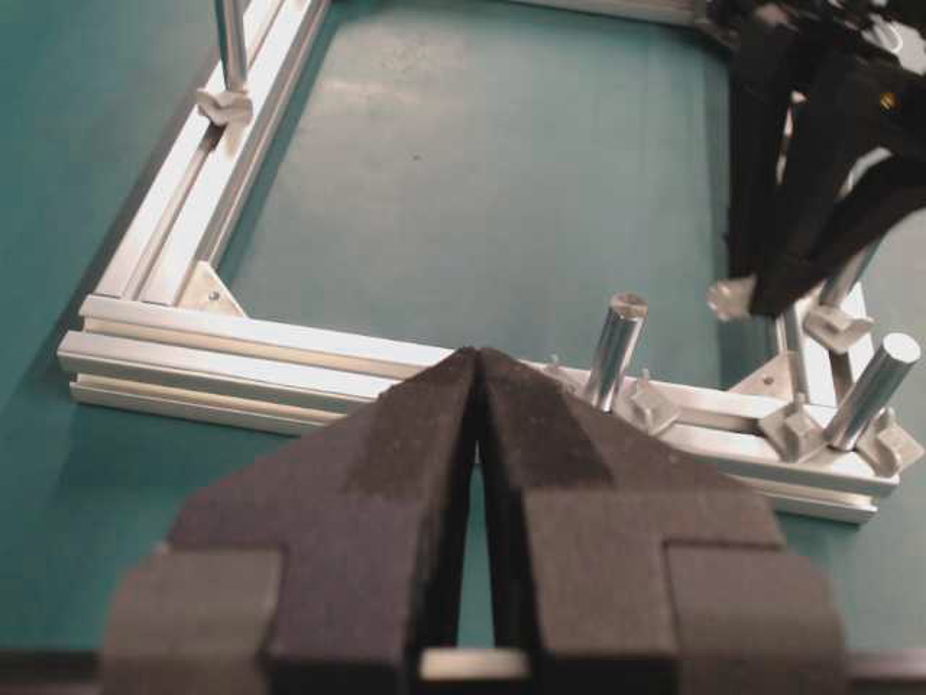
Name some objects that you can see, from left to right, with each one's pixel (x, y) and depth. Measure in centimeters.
aluminum profile frame: [161, 335]; 34.3 cm
silver metal rod: [235, 42]; 41.7 cm
silver metal rod: [627, 313]; 30.3 cm
silver metal rod: [835, 290]; 37.0 cm
silver metal rod: [897, 354]; 29.5 cm

